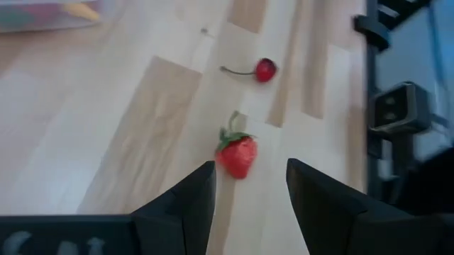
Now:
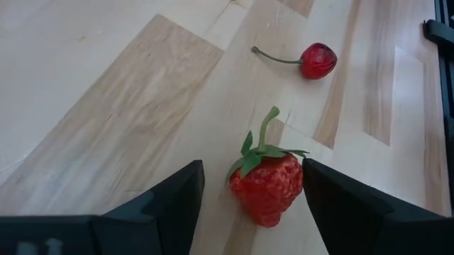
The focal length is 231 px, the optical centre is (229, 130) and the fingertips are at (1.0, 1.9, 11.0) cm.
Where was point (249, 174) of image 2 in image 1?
[225, 151]
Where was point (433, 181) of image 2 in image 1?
[353, 139]
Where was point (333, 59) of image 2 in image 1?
[275, 68]
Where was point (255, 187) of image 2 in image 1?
[229, 158]
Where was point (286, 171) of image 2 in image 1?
[244, 146]
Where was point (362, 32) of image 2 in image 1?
[302, 36]
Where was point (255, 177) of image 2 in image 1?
[228, 152]
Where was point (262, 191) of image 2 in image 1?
[233, 159]
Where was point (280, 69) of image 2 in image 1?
[241, 78]
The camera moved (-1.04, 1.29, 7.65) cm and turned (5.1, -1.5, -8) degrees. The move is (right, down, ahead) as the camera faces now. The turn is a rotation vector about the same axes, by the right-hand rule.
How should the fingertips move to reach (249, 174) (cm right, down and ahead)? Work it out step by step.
Same point in image 1: (225, 151)
Lens distortion: small
With the camera's turn undone = (225, 151) rotated by (-5.1, 1.5, 8) degrees = (227, 172)
Shift in x = 227 − 249 = -22 px
Pixels from centre = 227 − 229 = -2 px
Depth = (focal length × move right − pixels from centre × move ahead) ÷ shift = (231 × (-1.04) − (-2) × 7.65) ÷ (-22) = (-240.24 − (-15.3)) ÷ (-22) = -224.94 ÷ (-22) = 10.2 cm
Right of the camera = (x − centre x) × depth ÷ focal length = (249 − 229) × 10.2 ÷ 231 = 0.9 cm
Down from the camera = (y − centre y) × depth ÷ focal length = (174 − 130) × 10.2 ÷ 231 = 1.9 cm
From the fingertips = (right, down, depth) − fingertips = (0.9, 1.9, 10.2) − (1.0, 1.9, 11.0) = (-0.1, 0.0, -0.8) cm
Between the fingers? yes
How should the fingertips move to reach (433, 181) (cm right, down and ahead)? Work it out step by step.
Same point in image 1: (353, 139)
Lens distortion: small
With the camera's turn undone = (353, 139) rotated by (-5.1, 1.5, 8) degrees = (358, 178)
Shift in x = 358 − 433 = -75 px
Pixels from centre = 358 − 229 = 129 px
Depth = (focal length × move right − pixels from centre × move ahead) ÷ shift = (231 × (-1.04) − 129 × 7.65) ÷ (-75) = (-240.24 − 986.85) ÷ (-75) = -1227.09 ÷ (-75) = 16.4 cm
Right of the camera ≈ 14.8 cm
Down from the camera ≈ 3.7 cm
From the fingertips = (right, down, depth) − fingertips = (14.8, 3.7, 16.4) − (1.0, 1.9, 11.0) = (13.8, 1.8, 5.4) cm
Between the fingers? no
